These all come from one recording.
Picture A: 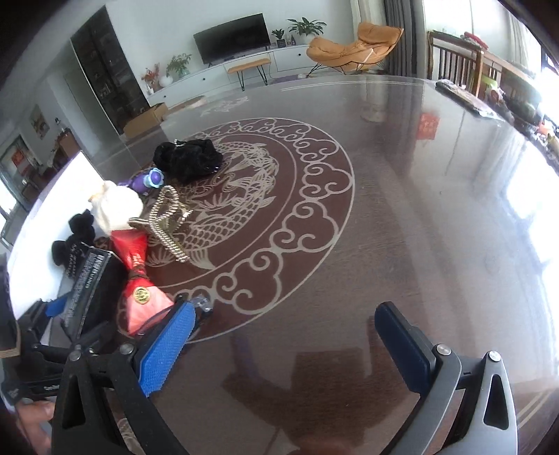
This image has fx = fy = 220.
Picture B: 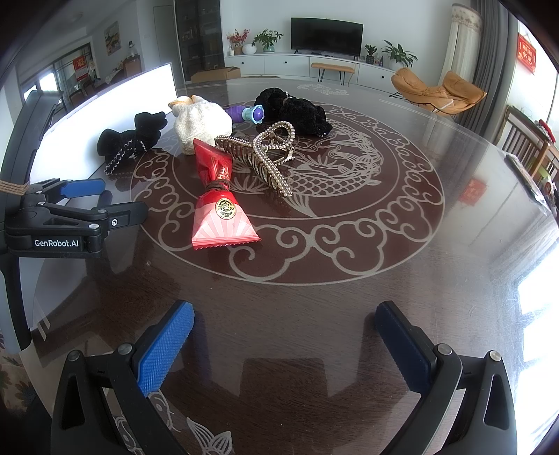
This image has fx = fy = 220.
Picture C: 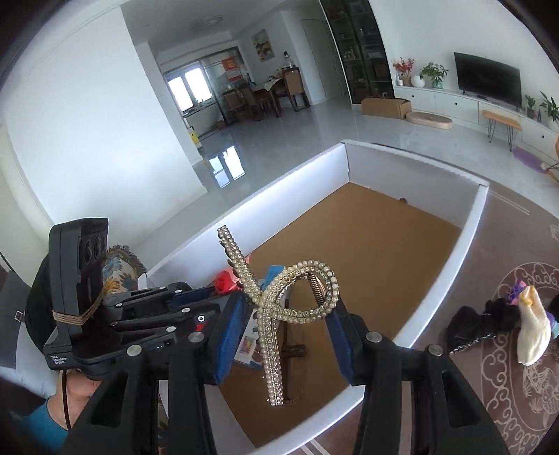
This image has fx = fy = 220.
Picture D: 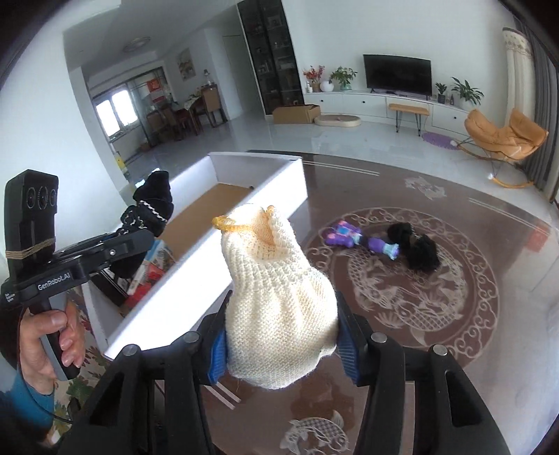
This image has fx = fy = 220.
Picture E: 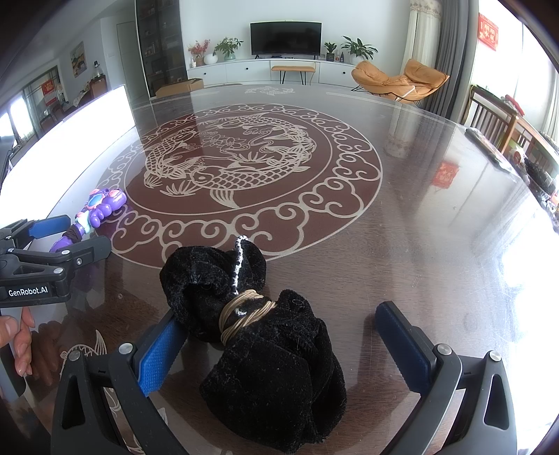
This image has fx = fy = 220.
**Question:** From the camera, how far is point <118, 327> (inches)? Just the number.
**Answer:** 4.1

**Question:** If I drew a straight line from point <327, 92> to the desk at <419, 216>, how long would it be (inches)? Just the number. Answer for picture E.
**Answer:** 15.5

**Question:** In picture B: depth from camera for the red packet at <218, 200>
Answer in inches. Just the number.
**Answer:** 5.2

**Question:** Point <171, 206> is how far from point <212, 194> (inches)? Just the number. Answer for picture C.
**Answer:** 17.0

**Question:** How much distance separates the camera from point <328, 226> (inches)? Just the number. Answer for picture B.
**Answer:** 6.0

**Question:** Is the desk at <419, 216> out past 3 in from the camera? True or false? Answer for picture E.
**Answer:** true

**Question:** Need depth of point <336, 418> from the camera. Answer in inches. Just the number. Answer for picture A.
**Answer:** 3.6

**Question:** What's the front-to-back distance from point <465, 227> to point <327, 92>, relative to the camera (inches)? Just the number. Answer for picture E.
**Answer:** 9.5

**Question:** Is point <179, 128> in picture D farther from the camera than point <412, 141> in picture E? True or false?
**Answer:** true

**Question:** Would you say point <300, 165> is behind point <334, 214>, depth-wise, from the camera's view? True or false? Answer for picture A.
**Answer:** true

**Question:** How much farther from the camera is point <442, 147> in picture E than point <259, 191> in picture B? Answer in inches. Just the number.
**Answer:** 3.5

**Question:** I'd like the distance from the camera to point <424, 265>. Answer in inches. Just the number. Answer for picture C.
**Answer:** 10.4

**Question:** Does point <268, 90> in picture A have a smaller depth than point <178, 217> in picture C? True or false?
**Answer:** true

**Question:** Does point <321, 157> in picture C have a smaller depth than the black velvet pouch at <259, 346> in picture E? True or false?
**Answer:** false

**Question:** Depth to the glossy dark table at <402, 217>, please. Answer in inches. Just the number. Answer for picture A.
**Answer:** 6.2

